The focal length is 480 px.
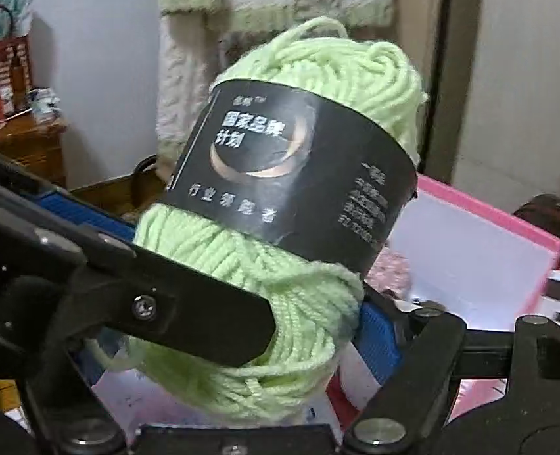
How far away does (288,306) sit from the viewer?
114 mm

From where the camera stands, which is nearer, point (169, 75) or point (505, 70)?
point (505, 70)

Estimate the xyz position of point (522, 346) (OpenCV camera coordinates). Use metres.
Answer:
(0.044, 0.022, 0.080)

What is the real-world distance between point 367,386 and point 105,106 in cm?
145.2

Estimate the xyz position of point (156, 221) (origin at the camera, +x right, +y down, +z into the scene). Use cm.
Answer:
(-3.4, -0.1, 13.2)

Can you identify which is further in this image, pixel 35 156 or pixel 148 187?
pixel 148 187

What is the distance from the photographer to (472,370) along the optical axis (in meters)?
0.09

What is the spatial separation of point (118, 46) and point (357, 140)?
151.2cm

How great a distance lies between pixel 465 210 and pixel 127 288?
1.010 feet

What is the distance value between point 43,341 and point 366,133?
8.8 centimetres

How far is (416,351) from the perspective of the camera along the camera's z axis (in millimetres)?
84

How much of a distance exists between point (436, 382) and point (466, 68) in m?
1.11

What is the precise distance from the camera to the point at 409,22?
43.84 inches

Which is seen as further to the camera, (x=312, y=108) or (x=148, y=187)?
(x=148, y=187)

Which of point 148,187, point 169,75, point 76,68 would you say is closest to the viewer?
point 169,75

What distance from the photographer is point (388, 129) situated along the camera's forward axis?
124 mm

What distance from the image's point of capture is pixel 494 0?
84.1 cm

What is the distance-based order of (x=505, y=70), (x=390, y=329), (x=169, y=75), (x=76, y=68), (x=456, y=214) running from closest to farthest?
1. (x=390, y=329)
2. (x=456, y=214)
3. (x=505, y=70)
4. (x=169, y=75)
5. (x=76, y=68)

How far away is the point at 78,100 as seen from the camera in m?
1.43

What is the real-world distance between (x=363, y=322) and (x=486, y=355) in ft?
0.14

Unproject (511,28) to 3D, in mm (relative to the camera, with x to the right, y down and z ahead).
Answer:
(472, -382, 843)

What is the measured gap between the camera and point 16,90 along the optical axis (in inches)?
42.19

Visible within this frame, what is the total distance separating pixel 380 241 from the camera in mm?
127
